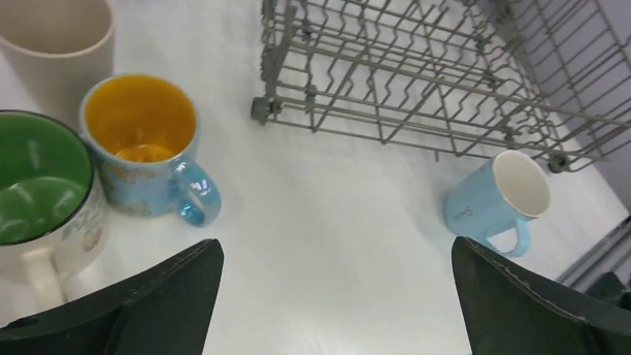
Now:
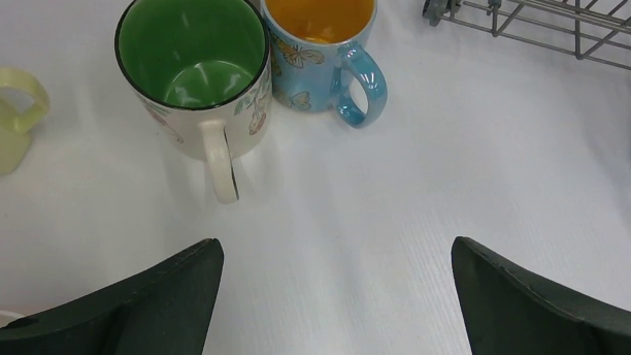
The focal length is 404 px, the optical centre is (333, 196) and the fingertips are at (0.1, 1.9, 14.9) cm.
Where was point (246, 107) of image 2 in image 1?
[75, 230]
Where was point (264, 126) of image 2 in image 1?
[102, 239]
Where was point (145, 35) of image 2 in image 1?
out of view
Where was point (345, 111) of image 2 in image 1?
[188, 212]
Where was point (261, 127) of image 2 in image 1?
[98, 241]
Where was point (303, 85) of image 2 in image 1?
[139, 196]
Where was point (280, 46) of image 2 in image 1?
[108, 167]
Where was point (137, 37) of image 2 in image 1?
out of view
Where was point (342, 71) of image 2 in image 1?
[177, 180]
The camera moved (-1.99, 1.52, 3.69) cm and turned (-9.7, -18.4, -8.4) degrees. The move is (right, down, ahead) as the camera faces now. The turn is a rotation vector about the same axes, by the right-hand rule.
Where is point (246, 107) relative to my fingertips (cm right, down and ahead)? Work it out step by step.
Same point in image 1: (75, 230)
Lens distortion: small
Corrected for the turn = (75, 230) rotated by (9.7, 18.4, 8.4) degrees = (233, 137)
Shift in y = 137 − 107 = 30 px
Pixels from centre = 137 − 196 = -59 px
Depth = (focal length × move down − pixels from centre × move ahead) ÷ shift = (404 × 1.52 − (-59) × 3.69) ÷ 30 = (614.08 − (-217.71)) ÷ 30 = 831.79 ÷ 30 = 27.7 cm
Right of the camera = (x − centre x) × depth ÷ focal length = (246 − 333) × 27.7 ÷ 404 = -6.0 cm
Down from the camera = (y − centre y) × depth ÷ focal length = (107 − 196) × 27.7 ÷ 404 = -6.1 cm
From the fingertips = (right, down, depth) − fingertips = (-6.0, -6.1, 27.7) − (0.1, 1.9, 14.9) = (-6.1, -8.0, 12.8) cm
Would closing now pinch that exact spot? no
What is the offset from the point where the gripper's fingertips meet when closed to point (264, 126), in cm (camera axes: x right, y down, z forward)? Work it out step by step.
Same point in image 1: (102, 239)
Lens distortion: small
Corrected for the turn = (102, 239) rotated by (9.7, 18.4, 8.4) degrees = (253, 148)
Shift in y = 148 − 126 = 22 px
Pixels from centre = 148 − 196 = -48 px
Depth = (focal length × move down − pixels from centre × move ahead) ÷ shift = (404 × 1.52 − (-48) × 3.69) ÷ 22 = (614.08 − (-177.12)) ÷ 22 = 791.2 ÷ 22 = 36.0 cm
Right of the camera = (x − centre x) × depth ÷ focal length = (264 − 333) × 36.0 ÷ 404 = -6.1 cm
Down from the camera = (y − centre y) × depth ÷ focal length = (126 − 196) × 36.0 ÷ 404 = -6.2 cm
From the fingertips = (right, down, depth) − fingertips = (-6.1, -6.2, 36.0) − (0.1, 1.9, 14.9) = (-6.2, -8.1, 21.1) cm
Would closing now pinch that exact spot? no
